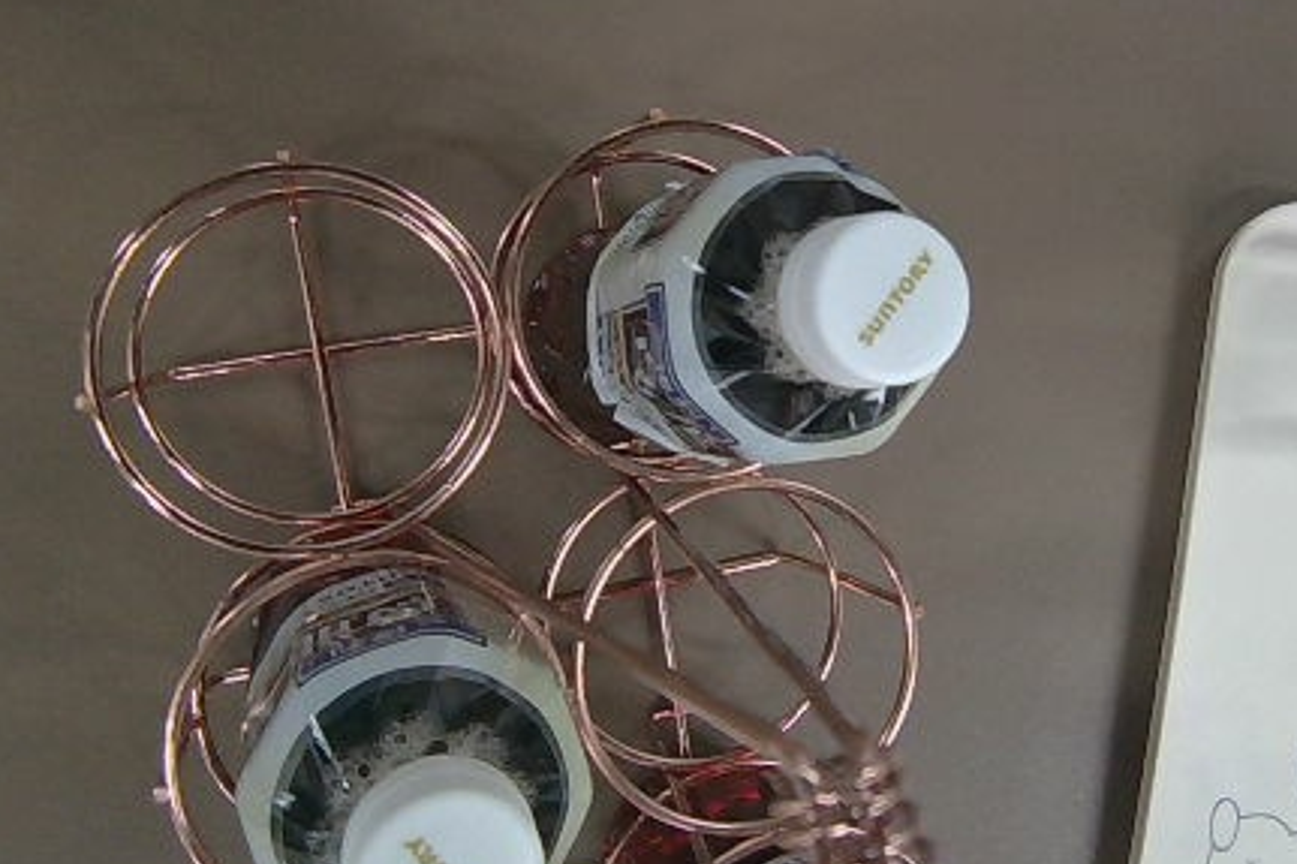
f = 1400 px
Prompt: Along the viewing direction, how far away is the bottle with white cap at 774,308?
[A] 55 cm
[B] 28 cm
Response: B

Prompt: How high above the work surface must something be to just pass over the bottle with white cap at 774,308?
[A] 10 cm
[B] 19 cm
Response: B

